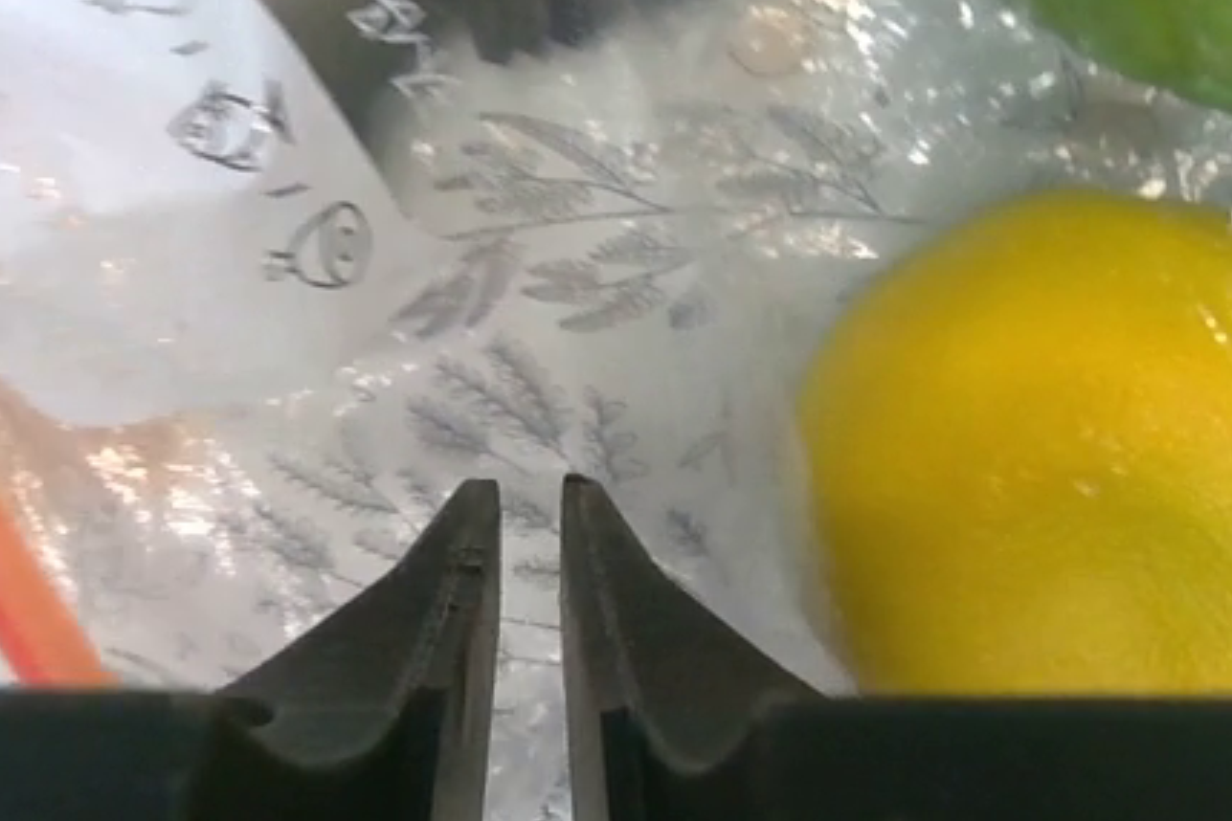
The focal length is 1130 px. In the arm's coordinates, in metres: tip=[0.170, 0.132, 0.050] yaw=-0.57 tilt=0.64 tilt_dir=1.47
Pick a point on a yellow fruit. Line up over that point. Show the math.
Yellow fruit: pixel (1132, 452)
Going straight down, the gripper lands at: (607, 411)
Offset right in the image ~ 0.068 m
Offset up in the image ~ 0.022 m, after correcting for the viewing angle (in raw pixels, the point is below the landing spot)
Image right, in the arm's axes = (cos(yaw), sin(yaw)) = (cos(-0.57), sin(-0.57)) = (0.842, -0.540)
Image up, in the arm's axes = (-sin(yaw), cos(yaw)) = (0.540, 0.842)
Move = offset right * image right + offset up * image up = 0.068 * (0.842, -0.540) + 0.022 * (0.540, 0.842) = (0.069, -0.018) m
Target = tip + move = (0.170, 0.132) + (0.069, -0.018) = (0.239, 0.114) m
Distance to move = sqrt(0.069**2 + (-0.018)**2) = 0.071 m
Lined up before the move (within 0.02 m)? 0.071 >= 0.02, so no
